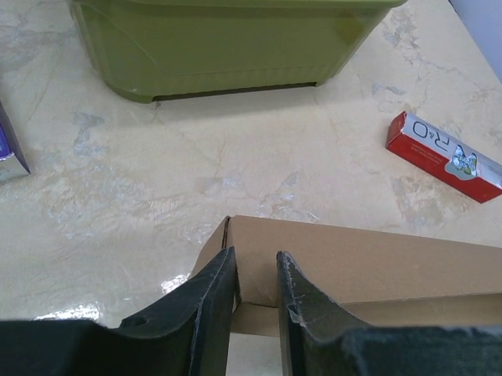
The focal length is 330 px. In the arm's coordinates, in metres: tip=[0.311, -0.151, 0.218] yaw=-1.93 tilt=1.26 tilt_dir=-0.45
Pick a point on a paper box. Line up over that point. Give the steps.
Paper box: pixel (394, 280)
Where the gripper would land: (251, 261)
Gap right in the picture: about 0.072 m
Gap up in the picture: about -0.007 m
Picture right, in the arm's axes = (cos(yaw), sin(yaw)) = (cos(-1.93), sin(-1.93)) = (-0.352, -0.936)
Picture up, in the arm's axes = (-sin(yaw), cos(yaw)) = (0.936, -0.352)
Move = gap right * picture right + gap up * picture up = 0.072 * (-0.352, -0.936) + (-0.007) * (0.936, -0.352) = (-0.032, -0.065) m
New position = tip + move = (0.311, -0.151) + (-0.032, -0.065) = (0.279, -0.216) m
Distance to move = sqrt((-0.032)^2 + (-0.065)^2) = 0.072 m
Lined up to begin with (within 0.02 m)? 0.072 >= 0.02, so no
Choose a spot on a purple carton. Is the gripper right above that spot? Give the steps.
Purple carton: pixel (13, 167)
Where the gripper would land: (251, 261)
Gap right in the picture: about -0.189 m
Gap up in the picture: about 0.115 m
Picture right, in the arm's axes = (cos(yaw), sin(yaw)) = (cos(-1.93), sin(-1.93)) = (-0.352, -0.936)
Picture up, in the arm's axes = (-sin(yaw), cos(yaw)) = (0.936, -0.352)
Move = gap right * picture right + gap up * picture up = -0.189 * (-0.352, -0.936) + 0.115 * (0.936, -0.352) = (0.174, 0.136) m
New position = tip + move = (0.311, -0.151) + (0.174, 0.136) = (0.485, -0.015) m
Distance to move = sqrt(0.174^2 + 0.136^2) = 0.221 m
Lined up (within 0.02 m)? 0.221 >= 0.02, so no
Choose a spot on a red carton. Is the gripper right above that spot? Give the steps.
Red carton: pixel (444, 157)
Where the gripper would land: (251, 261)
Gap right in the picture: about 0.314 m
Gap up in the picture: about 0.207 m
Picture right, in the arm's axes = (cos(yaw), sin(yaw)) = (cos(-1.93), sin(-1.93)) = (-0.352, -0.936)
Picture up, in the arm's axes = (-sin(yaw), cos(yaw)) = (0.936, -0.352)
Move = gap right * picture right + gap up * picture up = 0.314 * (-0.352, -0.936) + 0.207 * (0.936, -0.352) = (0.083, -0.367) m
New position = tip + move = (0.311, -0.151) + (0.083, -0.367) = (0.394, -0.518) m
Distance to move = sqrt(0.083^2 + (-0.367)^2) = 0.376 m
Lined up (within 0.02 m)? 0.376 >= 0.02, so no
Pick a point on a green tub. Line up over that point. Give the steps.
Green tub: pixel (152, 48)
Where the gripper would land: (251, 261)
Gap right in the picture: about -0.078 m
Gap up in the picture: about 0.216 m
Picture right, in the arm's axes = (cos(yaw), sin(yaw)) = (cos(-1.93), sin(-1.93)) = (-0.352, -0.936)
Picture up, in the arm's axes = (-sin(yaw), cos(yaw)) = (0.936, -0.352)
Move = gap right * picture right + gap up * picture up = -0.078 * (-0.352, -0.936) + 0.216 * (0.936, -0.352) = (0.230, -0.003) m
New position = tip + move = (0.311, -0.151) + (0.230, -0.003) = (0.541, -0.154) m
Distance to move = sqrt(0.230^2 + (-0.003)^2) = 0.230 m
Lined up to begin with (within 0.02 m)? 0.230 >= 0.02, so no
